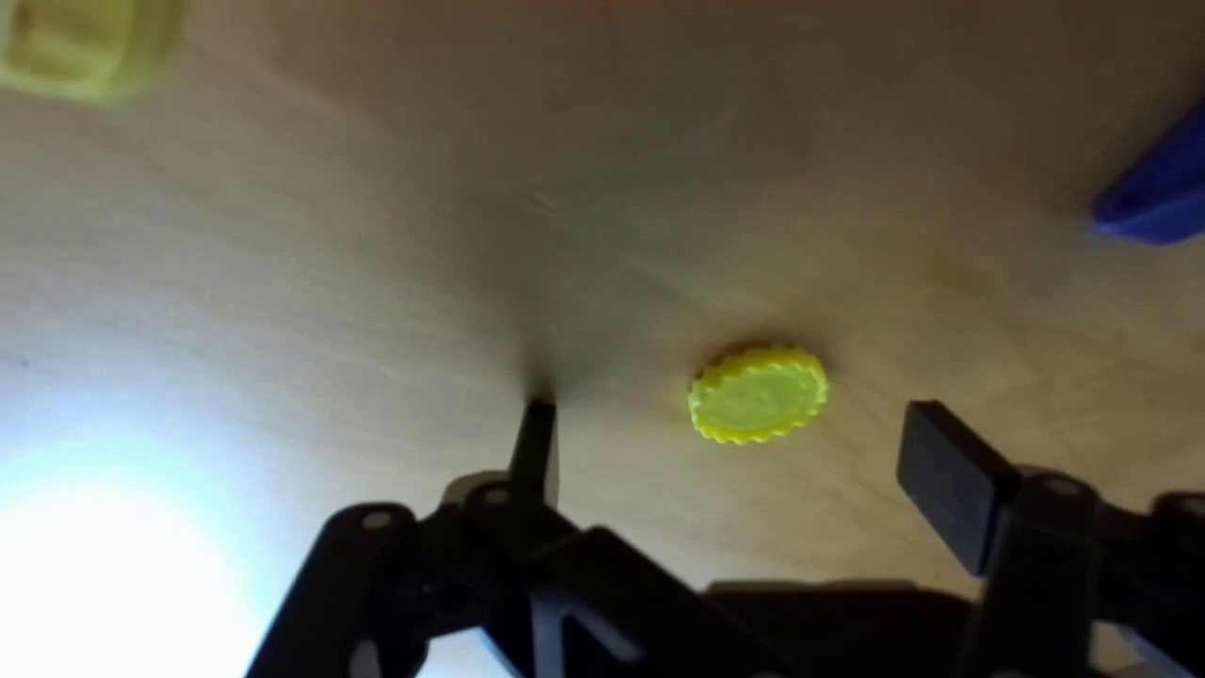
Does the width of the yellow disc exceed 1.2cm?
=> Yes.
How far away does the yellow disc sit from the point where this was shot (centimeters)?
=> About 15.0cm.
From the table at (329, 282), how far is the yellow disc at (759, 395) (centimeters)?
=> About 9.0cm.
distance from camera to the table (centimeters)?
=> About 11.8cm.
